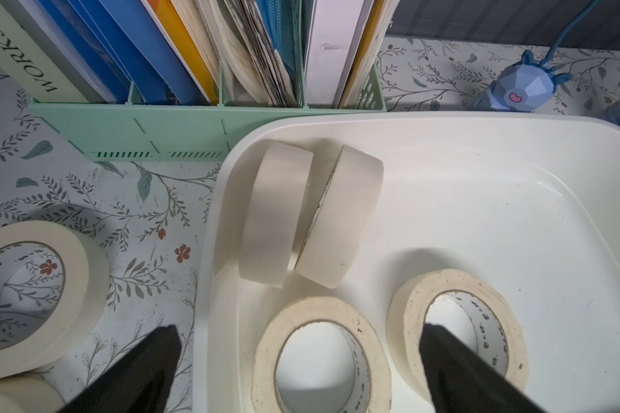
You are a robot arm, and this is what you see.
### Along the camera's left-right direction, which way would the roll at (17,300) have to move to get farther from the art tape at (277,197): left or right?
Left.

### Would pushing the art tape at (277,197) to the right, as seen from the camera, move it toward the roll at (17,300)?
No.

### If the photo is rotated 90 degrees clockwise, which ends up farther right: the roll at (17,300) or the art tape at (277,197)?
The art tape.

